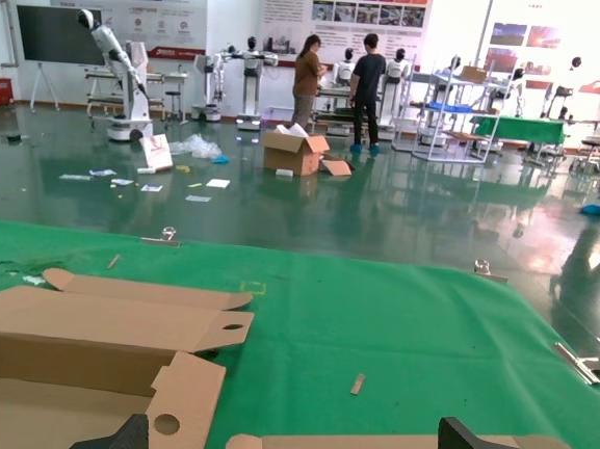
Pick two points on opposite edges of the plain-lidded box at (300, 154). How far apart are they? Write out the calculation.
True span ≈ 60.2 cm
Opposite edges: (264, 152), (320, 156)
Span in pixels = sqrt((320 - 264)^2 + (156 - 152)^2) = 56 px
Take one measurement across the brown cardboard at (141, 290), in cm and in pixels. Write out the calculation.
True span ≈ 29.5 cm
Opposite edges: (44, 278), (245, 304)
Span in pixels = sqrt((245 - 44)^2 + (304 - 278)^2) = 203 px
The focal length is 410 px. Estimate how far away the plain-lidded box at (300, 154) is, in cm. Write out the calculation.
Distance = focal length * true span / span in pixels = 410 * 60.2 / 56 = 440.8 cm
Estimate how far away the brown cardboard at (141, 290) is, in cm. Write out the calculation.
Distance = focal length * true span / span in pixels = 410 * 29.5 / 203 = 59.6 cm
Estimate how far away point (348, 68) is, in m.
5.528
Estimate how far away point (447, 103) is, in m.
4.892
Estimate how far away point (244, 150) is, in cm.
513.6
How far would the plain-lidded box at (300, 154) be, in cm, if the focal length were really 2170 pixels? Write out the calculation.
Distance = focal length * true span / span in pixels = 2170 * 60.2 / 56 = 2332.8 cm
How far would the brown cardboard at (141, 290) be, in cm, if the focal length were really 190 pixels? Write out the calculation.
Distance = focal length * true span / span in pixels = 190 * 29.5 / 203 = 27.6 cm
